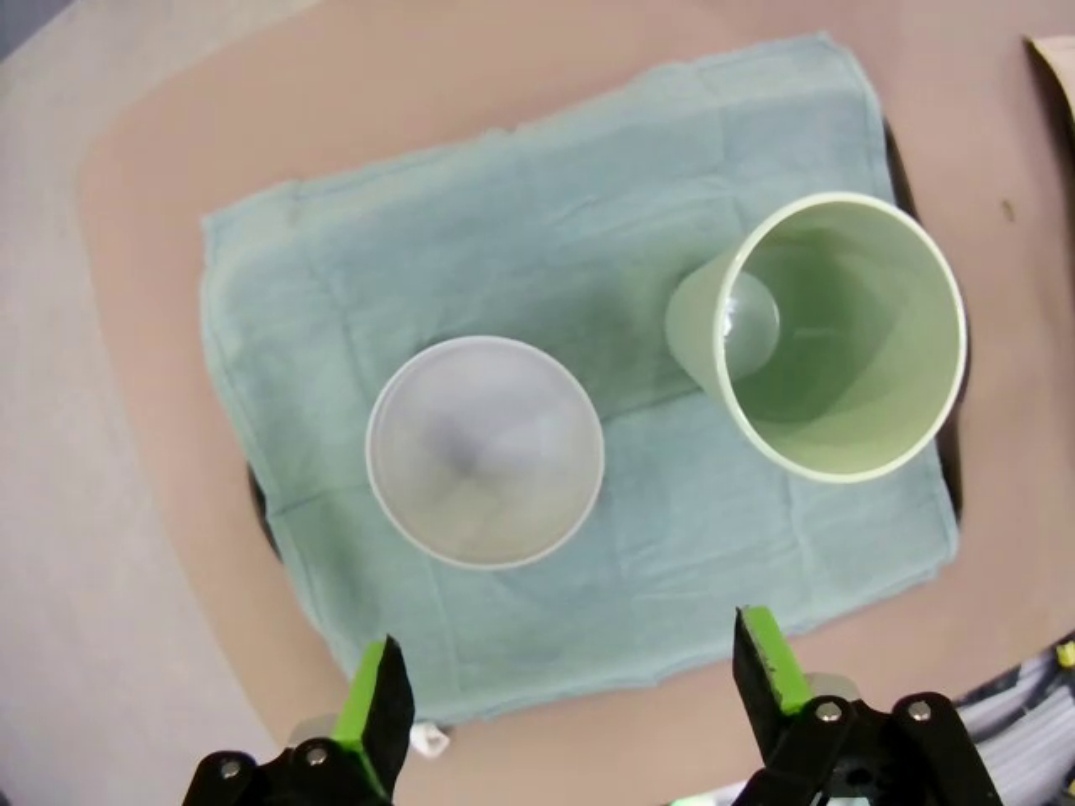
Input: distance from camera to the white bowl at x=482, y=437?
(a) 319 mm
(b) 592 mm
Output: (a)
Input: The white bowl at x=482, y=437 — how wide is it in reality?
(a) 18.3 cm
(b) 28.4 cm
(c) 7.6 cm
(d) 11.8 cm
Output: (d)
